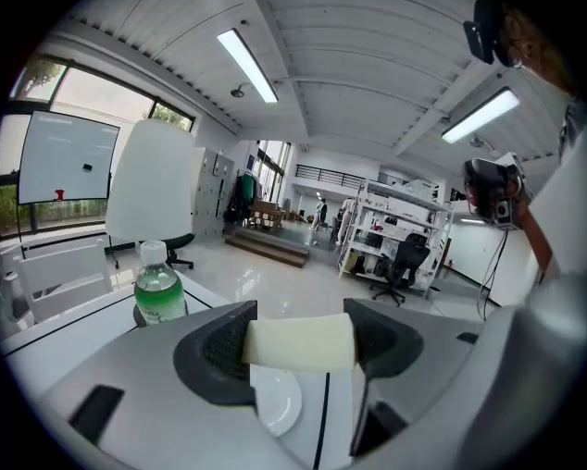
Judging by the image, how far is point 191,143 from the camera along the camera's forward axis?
197 mm

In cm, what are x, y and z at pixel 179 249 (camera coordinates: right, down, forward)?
(-206.5, 26.2, 209.5)

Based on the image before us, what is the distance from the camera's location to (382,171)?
448.7 cm

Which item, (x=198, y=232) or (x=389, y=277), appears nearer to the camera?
(x=389, y=277)

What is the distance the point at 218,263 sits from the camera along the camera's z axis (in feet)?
6.86

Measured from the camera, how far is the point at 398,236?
227.3 cm

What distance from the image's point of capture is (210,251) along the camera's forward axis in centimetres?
240.8

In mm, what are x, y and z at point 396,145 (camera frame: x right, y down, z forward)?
(2126, -1852, 2157)

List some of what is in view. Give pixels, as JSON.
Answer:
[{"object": "white plate", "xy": [275, 400]}, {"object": "green bottle", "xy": [158, 290]}, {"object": "pale yellow food block", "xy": [300, 342]}]

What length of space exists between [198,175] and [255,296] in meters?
2.34

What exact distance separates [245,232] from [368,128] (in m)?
3.62

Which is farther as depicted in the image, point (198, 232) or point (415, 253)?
point (198, 232)

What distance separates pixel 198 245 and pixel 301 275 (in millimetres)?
2109

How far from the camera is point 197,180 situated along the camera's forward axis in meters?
2.19

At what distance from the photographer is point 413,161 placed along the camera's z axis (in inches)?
88.22

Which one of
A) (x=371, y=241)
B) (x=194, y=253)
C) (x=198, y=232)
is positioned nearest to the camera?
(x=194, y=253)

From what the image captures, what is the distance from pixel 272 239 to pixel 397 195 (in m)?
2.97

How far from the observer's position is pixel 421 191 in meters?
2.00
